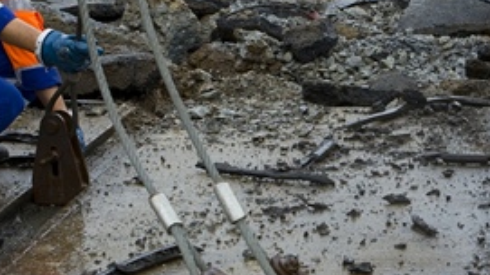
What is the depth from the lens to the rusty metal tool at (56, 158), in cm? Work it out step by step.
Edges: (64, 111), (59, 206)
True span parallel to the image plane ≈ 35.9 cm
Span in pixels = √((64 - 59)² + (206 - 111)²) = 95 px
Focal length ≈ 1290 px
Depth = focal length × true span / span in pixels = 1290 × 35.9 / 95 = 487.5 cm
